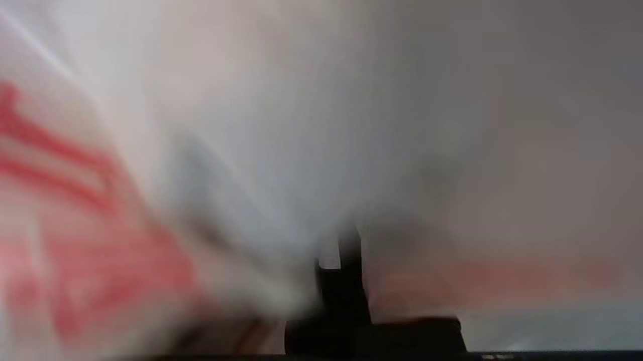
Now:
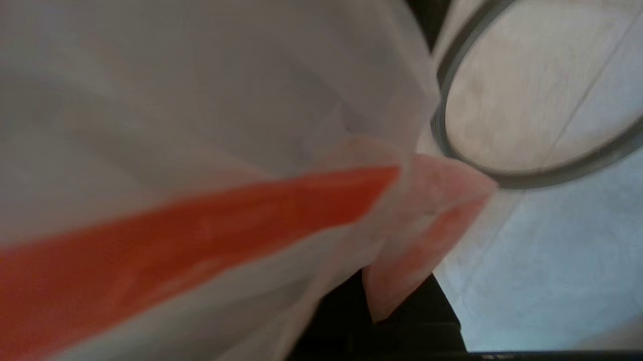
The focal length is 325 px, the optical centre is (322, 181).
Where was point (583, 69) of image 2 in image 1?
out of view
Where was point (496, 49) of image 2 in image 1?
out of view
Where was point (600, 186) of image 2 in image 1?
out of view
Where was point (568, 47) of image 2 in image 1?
out of view
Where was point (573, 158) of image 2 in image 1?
out of view
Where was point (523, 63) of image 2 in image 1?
out of view
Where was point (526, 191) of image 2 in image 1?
out of view
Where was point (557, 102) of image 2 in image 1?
out of view
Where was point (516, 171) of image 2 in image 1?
out of view
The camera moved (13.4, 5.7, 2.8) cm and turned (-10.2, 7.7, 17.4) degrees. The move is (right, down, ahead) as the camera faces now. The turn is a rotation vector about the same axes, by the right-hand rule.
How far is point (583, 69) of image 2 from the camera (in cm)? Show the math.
Same point in image 1: out of view, so can't triangulate
Estimated depth ≈ 31.0 cm
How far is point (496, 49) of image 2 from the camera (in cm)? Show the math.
Same point in image 1: out of view, so can't triangulate
Estimated depth ≈ 29.3 cm
